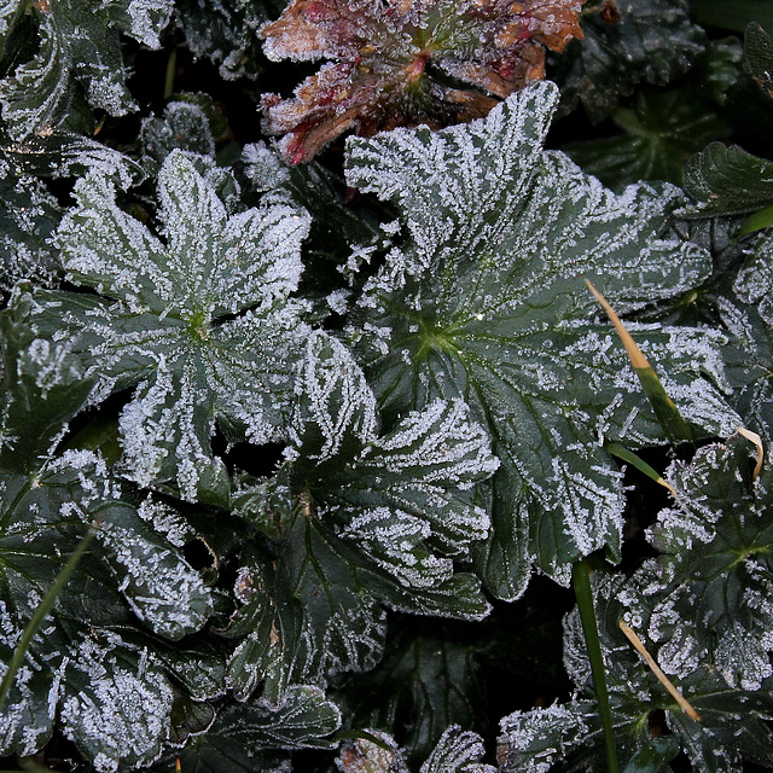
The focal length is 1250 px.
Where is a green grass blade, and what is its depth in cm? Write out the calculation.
Pixel: (647, 378)
Opposite edges: (586, 279), (684, 440)
Apparent span = √((684 − 586)² + (440 − 279)²) = 188 px
Physical span ≈ 3.0 cm
Depth = focal length × physical span / apparent span = 1250 × 3.0 / 188 = 19.9 cm
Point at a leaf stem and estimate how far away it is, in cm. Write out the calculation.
Pixel: (170, 73)
Opposite edges: (167, 98), (175, 46)
Apparent span = √((175 − 167)² + (98 − 46)²) = 53 px
Physical span ≈ 1.0 cm
Depth = focal length × physical span / apparent span = 1250 × 1.0 / 53 = 23.6 cm
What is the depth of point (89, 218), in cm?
19.5
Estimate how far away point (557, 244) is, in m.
0.209
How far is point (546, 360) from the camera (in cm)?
20.8
